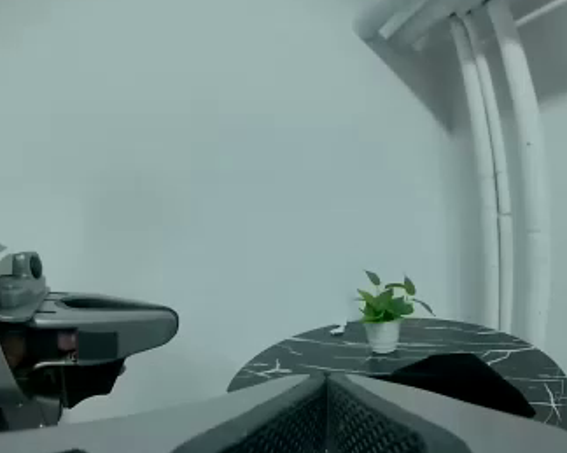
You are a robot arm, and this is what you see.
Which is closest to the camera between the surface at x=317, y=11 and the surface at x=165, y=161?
The surface at x=165, y=161.
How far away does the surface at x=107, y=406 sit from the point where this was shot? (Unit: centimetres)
About 67.3 centimeters.
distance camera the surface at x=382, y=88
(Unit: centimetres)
About 107.3 centimeters.
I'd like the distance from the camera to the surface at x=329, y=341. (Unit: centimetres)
About 77.5 centimeters.
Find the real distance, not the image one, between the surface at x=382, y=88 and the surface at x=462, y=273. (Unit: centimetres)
About 97.7 centimeters.
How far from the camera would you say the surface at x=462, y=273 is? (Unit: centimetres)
About 110.5 centimeters.
